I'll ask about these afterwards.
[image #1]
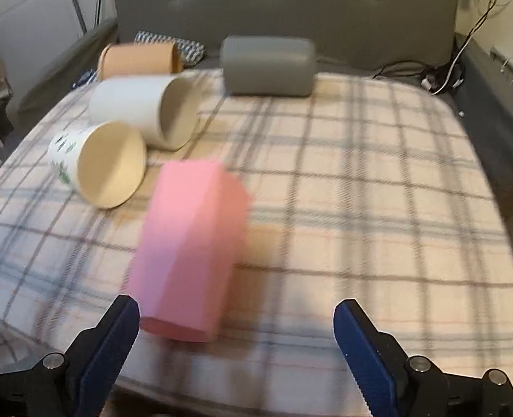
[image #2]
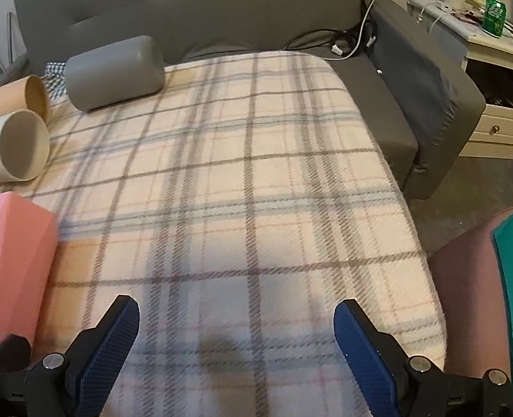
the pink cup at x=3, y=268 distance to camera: 4.8 in
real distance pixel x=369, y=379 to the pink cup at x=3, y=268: 7.2 in
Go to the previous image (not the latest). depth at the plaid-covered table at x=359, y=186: 9.6 in
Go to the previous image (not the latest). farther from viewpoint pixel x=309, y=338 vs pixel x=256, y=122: pixel x=256, y=122
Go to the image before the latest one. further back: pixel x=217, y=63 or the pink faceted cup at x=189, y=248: pixel x=217, y=63
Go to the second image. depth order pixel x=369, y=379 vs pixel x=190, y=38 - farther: pixel x=190, y=38
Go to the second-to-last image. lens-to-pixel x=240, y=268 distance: 7.8 in
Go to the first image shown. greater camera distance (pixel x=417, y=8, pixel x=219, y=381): pixel x=417, y=8
